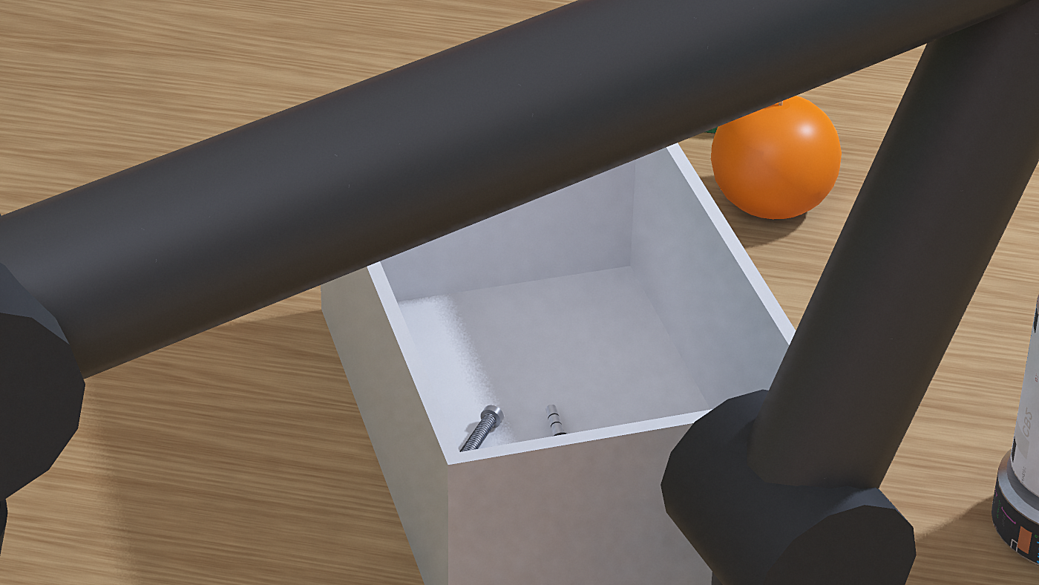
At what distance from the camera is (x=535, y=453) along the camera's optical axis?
1.190 metres

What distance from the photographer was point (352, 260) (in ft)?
2.875

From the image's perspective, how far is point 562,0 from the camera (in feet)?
5.892

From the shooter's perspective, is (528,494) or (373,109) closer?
(373,109)

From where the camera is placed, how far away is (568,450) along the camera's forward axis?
119.5 centimetres

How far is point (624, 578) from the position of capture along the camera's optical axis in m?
1.256

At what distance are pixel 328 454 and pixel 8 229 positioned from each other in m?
0.548

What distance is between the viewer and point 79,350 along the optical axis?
2.752 ft

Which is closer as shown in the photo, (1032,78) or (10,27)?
(1032,78)

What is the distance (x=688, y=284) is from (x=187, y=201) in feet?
1.975

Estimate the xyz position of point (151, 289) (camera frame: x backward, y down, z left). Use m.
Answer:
(-0.841, -0.001, 0.125)

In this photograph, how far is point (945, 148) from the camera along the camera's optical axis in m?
1.007

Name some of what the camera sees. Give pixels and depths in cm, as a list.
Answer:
- bolt [484,427]: 137.4 cm

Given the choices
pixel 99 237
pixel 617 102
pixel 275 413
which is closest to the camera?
pixel 99 237

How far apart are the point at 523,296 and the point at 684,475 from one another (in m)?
0.390

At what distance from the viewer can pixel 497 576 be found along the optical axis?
4.036 ft

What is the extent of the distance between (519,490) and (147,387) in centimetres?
30.7

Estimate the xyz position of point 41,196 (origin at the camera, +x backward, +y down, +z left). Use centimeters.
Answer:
(-157.7, -6.1, 30.5)
